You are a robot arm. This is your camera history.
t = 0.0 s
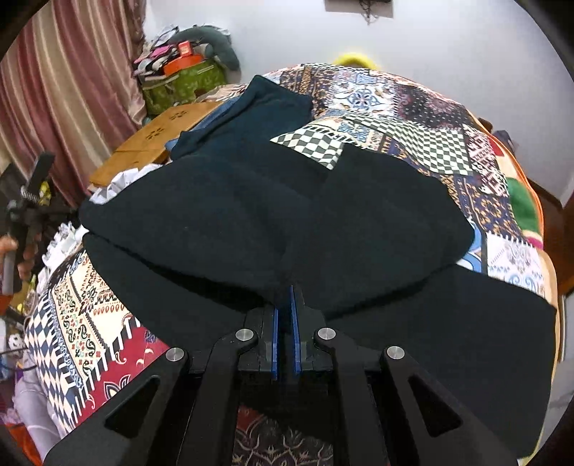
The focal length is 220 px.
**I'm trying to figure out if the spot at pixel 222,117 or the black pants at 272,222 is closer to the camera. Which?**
The black pants at 272,222

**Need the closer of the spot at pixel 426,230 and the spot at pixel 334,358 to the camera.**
The spot at pixel 334,358

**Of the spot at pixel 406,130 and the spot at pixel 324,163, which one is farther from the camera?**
The spot at pixel 406,130

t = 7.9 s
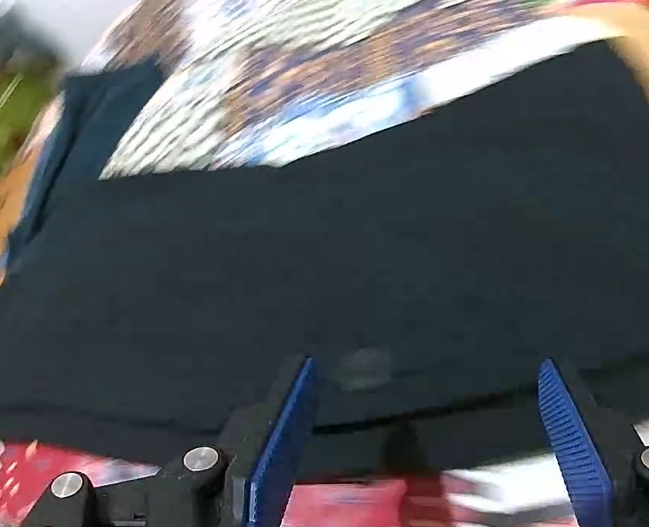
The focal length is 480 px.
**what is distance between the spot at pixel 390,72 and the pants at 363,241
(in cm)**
19.5 cm

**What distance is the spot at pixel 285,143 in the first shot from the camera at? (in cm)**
32.1 cm

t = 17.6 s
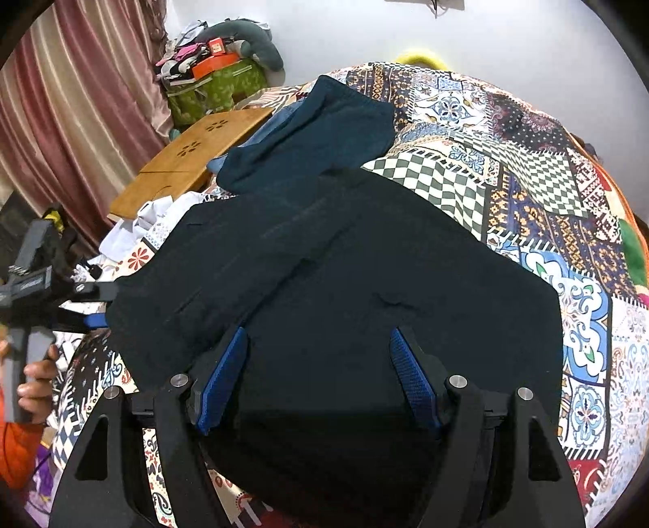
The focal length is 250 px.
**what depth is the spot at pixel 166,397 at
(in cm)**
6.1 cm

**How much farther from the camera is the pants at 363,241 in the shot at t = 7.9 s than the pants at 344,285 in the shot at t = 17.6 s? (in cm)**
6.9 cm

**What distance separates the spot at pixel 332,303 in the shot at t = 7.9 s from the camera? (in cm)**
20.5 cm

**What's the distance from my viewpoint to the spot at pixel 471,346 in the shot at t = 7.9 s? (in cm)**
16.3 cm

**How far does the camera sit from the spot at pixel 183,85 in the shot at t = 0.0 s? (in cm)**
113.7 cm

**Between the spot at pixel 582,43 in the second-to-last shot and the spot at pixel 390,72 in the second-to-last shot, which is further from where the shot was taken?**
The spot at pixel 390,72 in the second-to-last shot

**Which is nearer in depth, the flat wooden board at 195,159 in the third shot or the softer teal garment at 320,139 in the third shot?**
The softer teal garment

